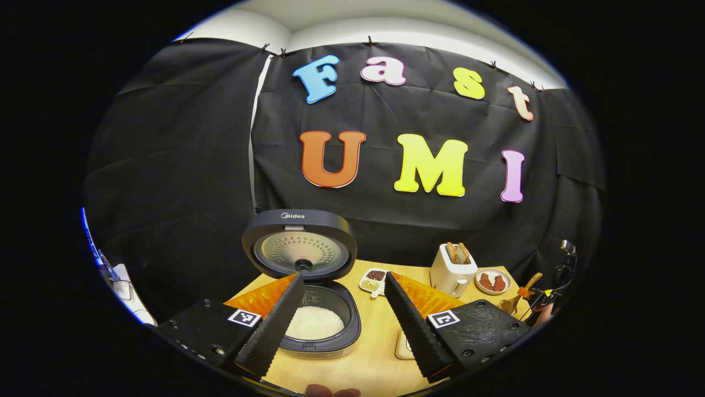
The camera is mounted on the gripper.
From the camera, how far is the spot at pixel (234, 172) (inches)? Round it.
29 inches.
Give an estimate of the distance between the spot at pixel (234, 172) and the spot at pixel (379, 277). Measure in inches. Round it.
33 inches.
For this image, determine the depth of the spot at pixel (358, 69). Measure in inches. Round it.
26 inches.
the spot at pixel (379, 277) vs the spot at pixel (397, 125), which is further away
The spot at pixel (397, 125).
